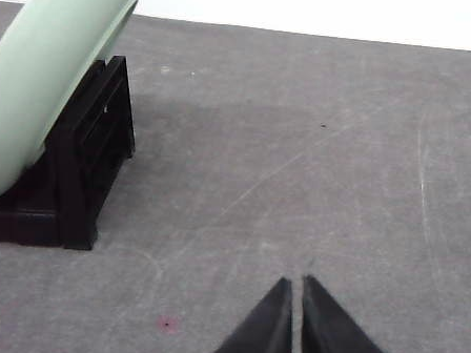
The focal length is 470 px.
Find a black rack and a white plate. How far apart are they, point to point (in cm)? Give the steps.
Black rack: pixel (49, 209), depth ≈ 27.3 cm
White plate: pixel (68, 25), depth ≈ 20.5 cm
Offset in the image plane ≈ 9.4 cm
Depth offset = 27.3 - 20.5 = 6.8 cm
Distance = sqrt(offset in the image plane^2 + depth offset^2) = sqrt(9.4^2 + 6.8^2) = 11.6 cm
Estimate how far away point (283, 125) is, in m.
0.447
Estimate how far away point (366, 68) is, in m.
0.606
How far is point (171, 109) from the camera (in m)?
0.448
